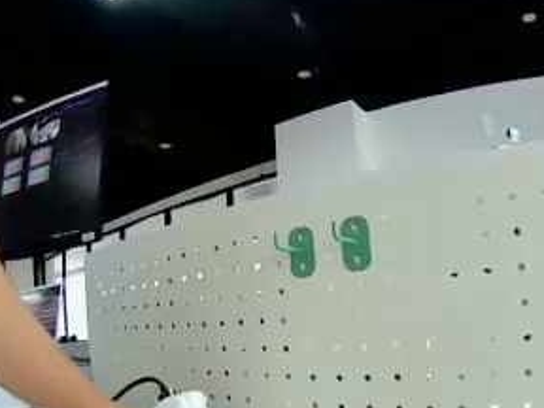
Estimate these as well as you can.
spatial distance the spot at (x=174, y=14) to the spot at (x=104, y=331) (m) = 2.43
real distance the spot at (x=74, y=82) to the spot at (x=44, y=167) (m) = 2.32
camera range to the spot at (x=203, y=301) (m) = 0.41
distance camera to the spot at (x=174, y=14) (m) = 2.41
